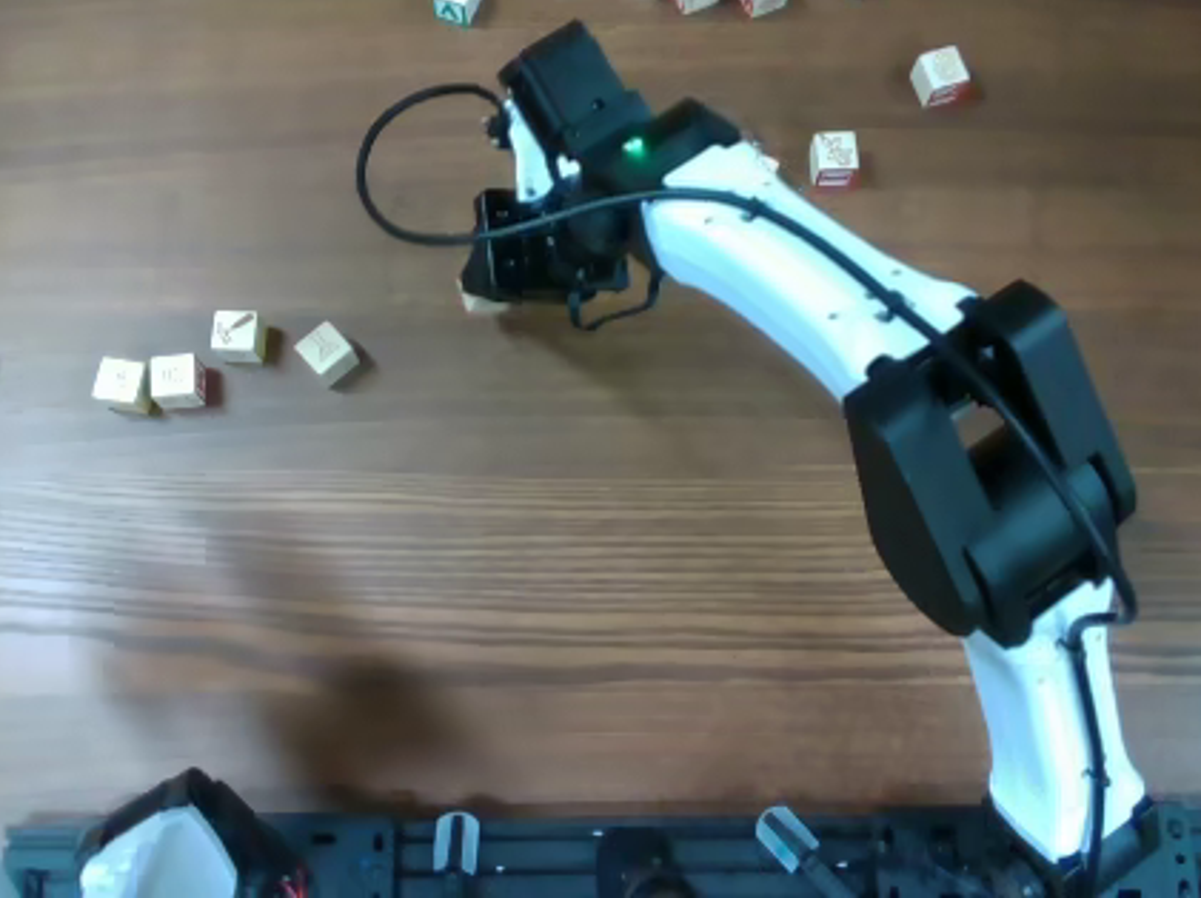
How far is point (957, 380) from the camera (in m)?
0.54
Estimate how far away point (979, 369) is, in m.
0.54
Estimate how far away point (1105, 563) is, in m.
0.55
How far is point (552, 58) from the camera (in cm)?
70.6
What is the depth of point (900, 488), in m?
0.51
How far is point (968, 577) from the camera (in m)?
0.52
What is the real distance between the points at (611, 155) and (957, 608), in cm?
28.0
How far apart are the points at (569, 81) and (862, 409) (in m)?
0.29
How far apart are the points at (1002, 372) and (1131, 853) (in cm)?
30.3
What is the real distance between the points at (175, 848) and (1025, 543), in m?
0.43
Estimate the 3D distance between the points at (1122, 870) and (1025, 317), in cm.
35.2
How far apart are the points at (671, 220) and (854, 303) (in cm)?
11.7
